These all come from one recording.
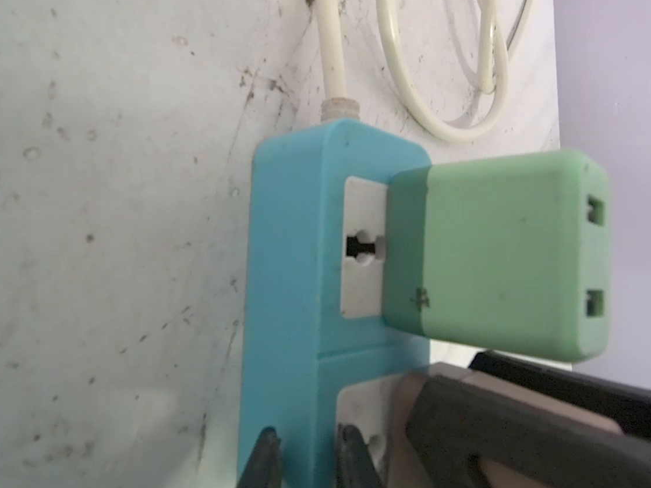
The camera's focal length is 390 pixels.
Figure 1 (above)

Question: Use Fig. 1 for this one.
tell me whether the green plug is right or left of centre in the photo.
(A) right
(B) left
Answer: A

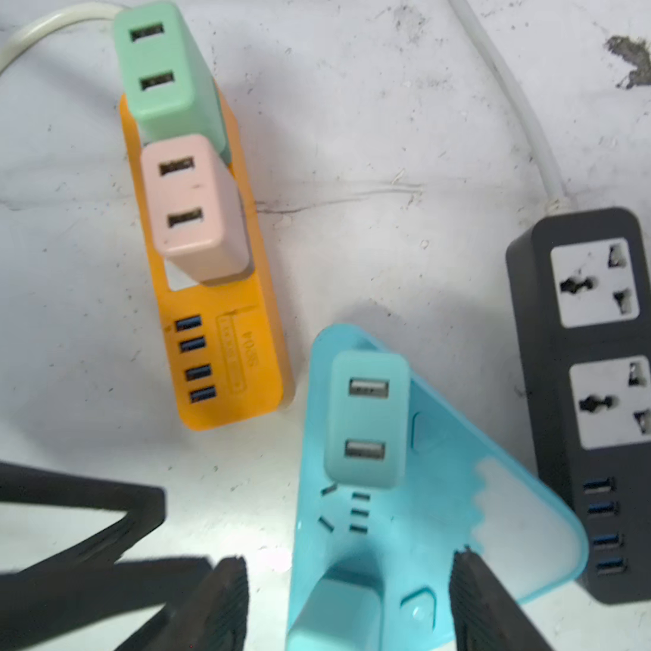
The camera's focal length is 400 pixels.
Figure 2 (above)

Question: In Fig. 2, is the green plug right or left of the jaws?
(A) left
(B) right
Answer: A

